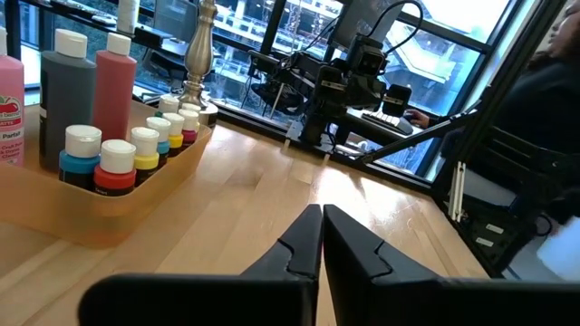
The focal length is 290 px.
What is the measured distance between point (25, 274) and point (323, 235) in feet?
0.908

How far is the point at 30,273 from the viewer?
0.238 metres

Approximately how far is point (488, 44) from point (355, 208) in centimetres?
371.0

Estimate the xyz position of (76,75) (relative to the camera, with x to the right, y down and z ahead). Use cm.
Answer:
(-23.5, -9.8, 31.6)

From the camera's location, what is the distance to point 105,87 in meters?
0.407

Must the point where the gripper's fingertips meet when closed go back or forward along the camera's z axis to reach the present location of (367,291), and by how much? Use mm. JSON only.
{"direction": "back", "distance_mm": 50}

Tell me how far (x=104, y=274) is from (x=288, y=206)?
0.272 metres

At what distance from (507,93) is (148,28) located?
7.068ft

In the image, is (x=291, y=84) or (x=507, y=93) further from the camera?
(x=291, y=84)

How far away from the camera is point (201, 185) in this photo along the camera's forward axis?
0.444m

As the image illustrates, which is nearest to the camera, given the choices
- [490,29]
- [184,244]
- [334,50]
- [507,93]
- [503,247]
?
[184,244]

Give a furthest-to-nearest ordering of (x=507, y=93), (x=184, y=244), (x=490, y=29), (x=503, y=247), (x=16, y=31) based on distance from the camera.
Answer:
1. (x=490, y=29)
2. (x=16, y=31)
3. (x=503, y=247)
4. (x=507, y=93)
5. (x=184, y=244)

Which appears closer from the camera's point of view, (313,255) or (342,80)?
(313,255)

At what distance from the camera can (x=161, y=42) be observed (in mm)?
1887

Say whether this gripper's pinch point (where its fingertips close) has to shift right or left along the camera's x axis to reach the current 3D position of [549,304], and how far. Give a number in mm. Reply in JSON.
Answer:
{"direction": "right", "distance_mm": 21}

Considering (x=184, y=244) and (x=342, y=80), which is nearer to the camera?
(x=184, y=244)

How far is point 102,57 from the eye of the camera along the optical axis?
388 mm

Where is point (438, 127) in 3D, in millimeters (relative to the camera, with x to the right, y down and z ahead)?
(355, -95, 713)

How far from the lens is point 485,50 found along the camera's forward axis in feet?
10.803

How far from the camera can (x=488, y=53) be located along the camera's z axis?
3.302 metres

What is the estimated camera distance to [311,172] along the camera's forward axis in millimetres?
637

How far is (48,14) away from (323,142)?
12.757 ft

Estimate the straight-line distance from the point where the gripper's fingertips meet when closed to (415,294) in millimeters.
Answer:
69

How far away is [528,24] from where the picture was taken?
0.609 meters

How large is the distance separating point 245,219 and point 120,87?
0.259 meters

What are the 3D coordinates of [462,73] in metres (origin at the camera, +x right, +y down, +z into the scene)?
(1.985, -1.078, 3.400)

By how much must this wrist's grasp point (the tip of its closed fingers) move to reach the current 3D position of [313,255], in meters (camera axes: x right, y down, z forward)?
(-0.005, 0.001, -0.043)
